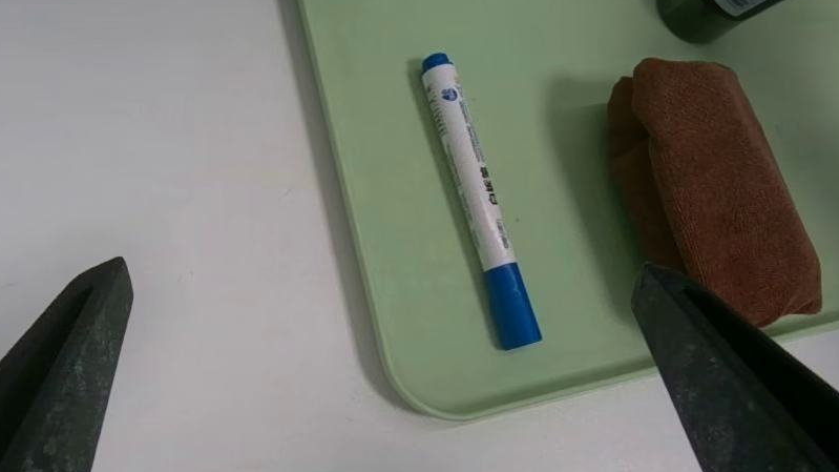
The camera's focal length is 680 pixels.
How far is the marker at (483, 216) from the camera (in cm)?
31.8
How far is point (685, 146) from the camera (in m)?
0.299
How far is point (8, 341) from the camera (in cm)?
26.6
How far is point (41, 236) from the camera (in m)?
0.277
